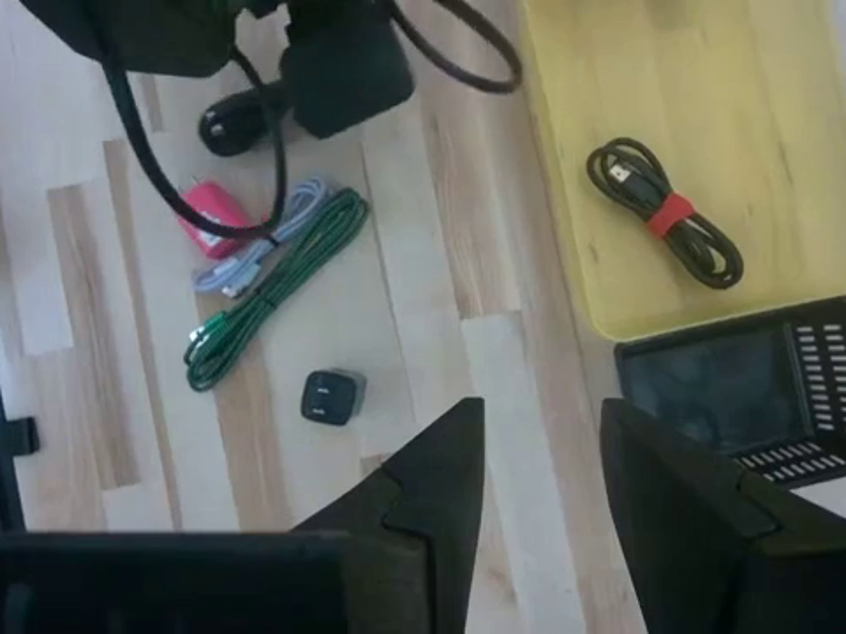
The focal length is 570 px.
Prompt: Is a right pan the correct fix for the pink plug charger being off-centre?
Response: No

Prompt: With a dark bar growing down from the image's top, would the pink plug charger stay uncovered longer than the tiny black cube at (x=333, y=388)?
Response: No

Prompt: Suppose a sheet of paper hides the photo's right half. Would most of the pink plug charger be hidden?
Response: No

